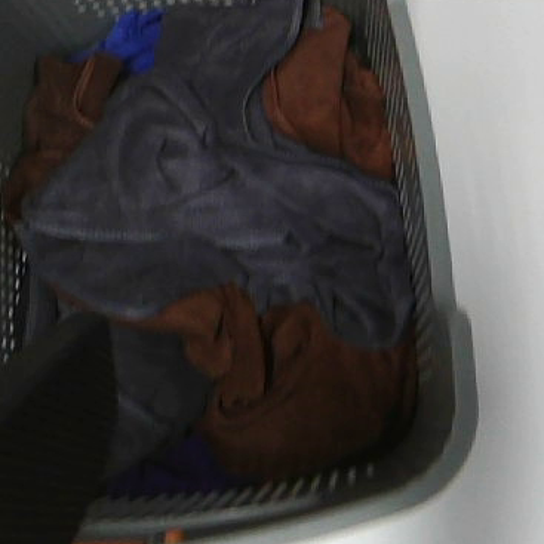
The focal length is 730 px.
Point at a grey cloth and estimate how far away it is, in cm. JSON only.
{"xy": [184, 197], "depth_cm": 47.9}
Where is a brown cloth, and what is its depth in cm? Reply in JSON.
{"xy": [322, 100], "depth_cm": 49.8}
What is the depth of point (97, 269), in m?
0.459
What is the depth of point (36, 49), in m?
0.521
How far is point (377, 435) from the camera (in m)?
0.443
